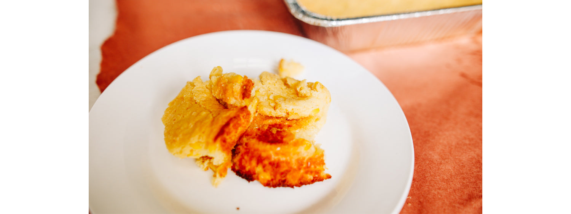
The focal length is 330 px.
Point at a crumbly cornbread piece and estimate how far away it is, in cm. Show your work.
Pixel: (284, 135)
Edge pixels: (268, 185), (301, 81)
Size in the image = √((301 − 268)² + (185 − 81)²) = 109 px
Physical size ≈ 7.8 cm
Distance from the camera = focal length × physical size ÷ size in the image = 330 × 7.8 ÷ 109 = 23.6 cm
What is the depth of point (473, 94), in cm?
32.9
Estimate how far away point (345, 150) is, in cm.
25.6
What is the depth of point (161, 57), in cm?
27.5
